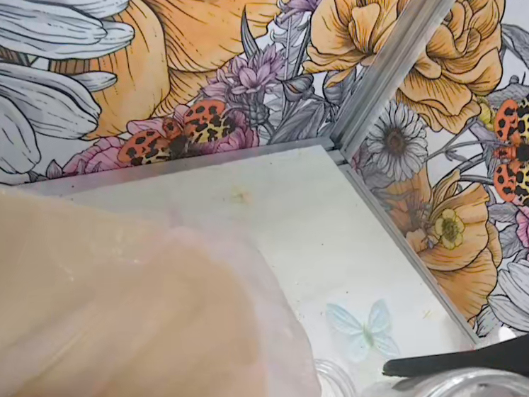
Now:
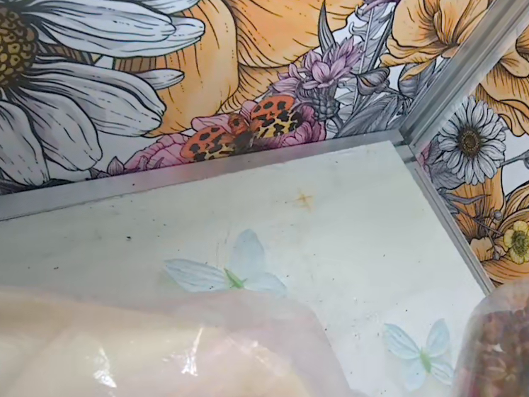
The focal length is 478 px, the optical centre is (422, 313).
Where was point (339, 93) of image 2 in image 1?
[267, 99]
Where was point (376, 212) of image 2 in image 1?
[311, 207]
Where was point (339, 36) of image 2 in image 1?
[262, 43]
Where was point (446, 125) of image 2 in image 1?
[372, 129]
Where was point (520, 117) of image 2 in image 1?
[437, 114]
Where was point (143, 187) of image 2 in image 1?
[82, 188]
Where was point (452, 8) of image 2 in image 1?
[364, 19]
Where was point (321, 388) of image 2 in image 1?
[254, 277]
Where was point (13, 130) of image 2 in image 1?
out of view
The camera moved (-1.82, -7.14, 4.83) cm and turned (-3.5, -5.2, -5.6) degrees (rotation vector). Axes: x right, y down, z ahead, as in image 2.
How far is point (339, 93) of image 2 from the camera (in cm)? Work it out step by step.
Match in image 1: (267, 99)
Lens distortion: small, but non-square pixels can throw off triangulation
Depth ~ 60.8 cm
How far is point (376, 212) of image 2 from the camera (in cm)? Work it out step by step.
Match in image 1: (311, 207)
Lens distortion: small, but non-square pixels can throw off triangulation
Depth ~ 66.2 cm
